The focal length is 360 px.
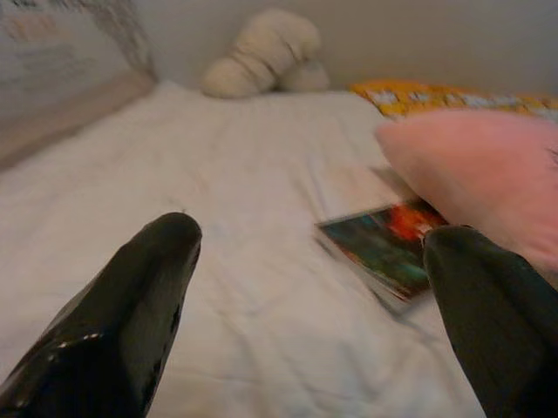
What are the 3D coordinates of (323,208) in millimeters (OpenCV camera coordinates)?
(58, -3, 515)

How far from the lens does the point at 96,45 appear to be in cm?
97.7

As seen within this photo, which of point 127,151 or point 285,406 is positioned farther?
point 127,151

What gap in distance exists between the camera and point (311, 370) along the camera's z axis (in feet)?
0.994

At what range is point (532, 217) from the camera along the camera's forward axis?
310 millimetres

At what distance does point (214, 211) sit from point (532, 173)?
36.7 centimetres

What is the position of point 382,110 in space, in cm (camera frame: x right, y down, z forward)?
(29.6, -30.1, 106.8)

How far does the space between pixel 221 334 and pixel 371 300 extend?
0.149 m

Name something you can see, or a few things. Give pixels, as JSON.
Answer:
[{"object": "cream plush toy", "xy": [261, 51]}]

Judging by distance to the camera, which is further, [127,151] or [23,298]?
[127,151]

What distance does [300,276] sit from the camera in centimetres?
37.9

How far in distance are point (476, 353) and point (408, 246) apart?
1.182 ft

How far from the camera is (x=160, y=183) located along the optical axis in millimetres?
565

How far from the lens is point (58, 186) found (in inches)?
21.11

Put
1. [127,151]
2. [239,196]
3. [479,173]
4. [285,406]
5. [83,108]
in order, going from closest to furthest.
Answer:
[285,406] → [479,173] → [239,196] → [127,151] → [83,108]

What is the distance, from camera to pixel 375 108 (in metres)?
1.081

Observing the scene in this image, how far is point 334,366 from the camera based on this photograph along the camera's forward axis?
1.005 ft

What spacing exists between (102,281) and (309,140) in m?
0.751
